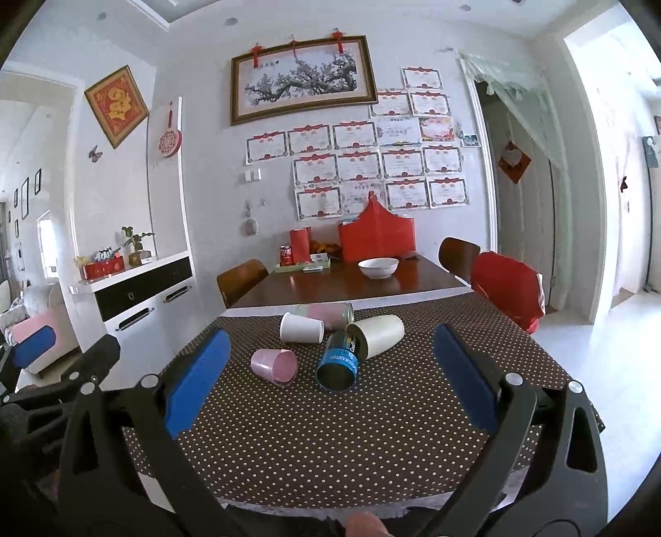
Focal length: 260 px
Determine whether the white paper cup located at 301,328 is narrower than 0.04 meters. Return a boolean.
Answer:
false
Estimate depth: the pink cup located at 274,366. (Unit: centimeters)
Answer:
The camera is 40.7 centimeters from the pink cup located at 274,366.
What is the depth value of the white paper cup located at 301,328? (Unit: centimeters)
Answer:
Maybe 56.0 centimeters.
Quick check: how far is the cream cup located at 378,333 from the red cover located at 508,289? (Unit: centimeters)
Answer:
roughly 53.9 centimeters
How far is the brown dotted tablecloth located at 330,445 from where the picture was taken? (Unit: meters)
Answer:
About 0.275 meters from the camera.
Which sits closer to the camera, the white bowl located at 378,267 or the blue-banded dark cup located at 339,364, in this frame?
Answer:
The closer one is the blue-banded dark cup.
